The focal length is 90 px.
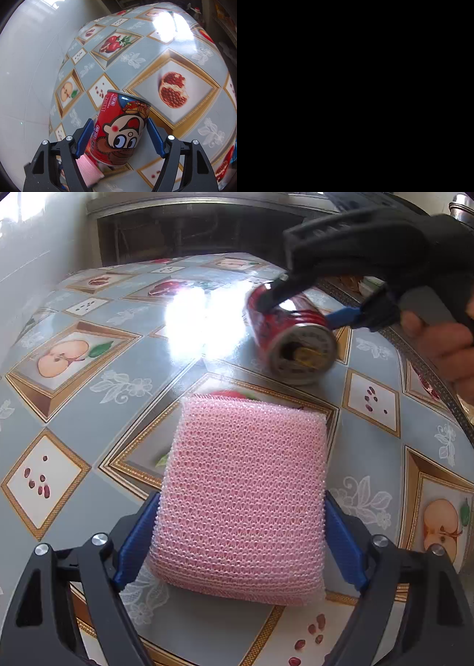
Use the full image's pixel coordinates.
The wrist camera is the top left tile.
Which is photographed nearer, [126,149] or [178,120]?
[126,149]

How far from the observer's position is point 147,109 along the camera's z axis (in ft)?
0.333

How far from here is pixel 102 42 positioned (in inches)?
10.08

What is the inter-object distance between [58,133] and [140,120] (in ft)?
0.926

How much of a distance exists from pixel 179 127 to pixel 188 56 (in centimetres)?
13.0

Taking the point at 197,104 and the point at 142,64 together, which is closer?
the point at 197,104

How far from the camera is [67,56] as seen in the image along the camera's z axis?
325mm

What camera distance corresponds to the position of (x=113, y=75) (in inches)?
7.52

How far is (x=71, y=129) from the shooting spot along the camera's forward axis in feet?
0.679

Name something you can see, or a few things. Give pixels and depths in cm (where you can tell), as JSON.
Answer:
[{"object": "white tiled wall", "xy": [29, 73]}, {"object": "red drink can", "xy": [119, 130], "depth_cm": 8.8}]

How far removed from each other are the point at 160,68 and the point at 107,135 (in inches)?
5.39

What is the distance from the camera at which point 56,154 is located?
55 millimetres

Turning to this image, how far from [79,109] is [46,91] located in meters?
0.256

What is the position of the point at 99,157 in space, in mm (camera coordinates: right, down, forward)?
(-26, 72, 88)

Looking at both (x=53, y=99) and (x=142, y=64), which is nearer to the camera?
(x=142, y=64)

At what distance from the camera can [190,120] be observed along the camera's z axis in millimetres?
104

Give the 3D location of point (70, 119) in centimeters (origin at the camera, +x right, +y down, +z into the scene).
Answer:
(-13.9, 6.3, 21.7)

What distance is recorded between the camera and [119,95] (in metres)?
0.094
